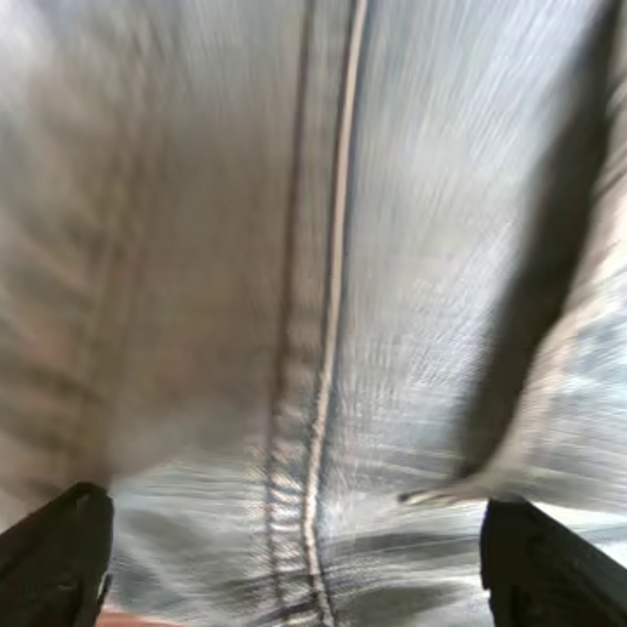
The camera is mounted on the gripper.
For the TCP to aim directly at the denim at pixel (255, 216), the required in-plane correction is 0.9 cm left and 4.0 cm up.
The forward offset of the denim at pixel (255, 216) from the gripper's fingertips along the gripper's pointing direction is 4.0 cm.
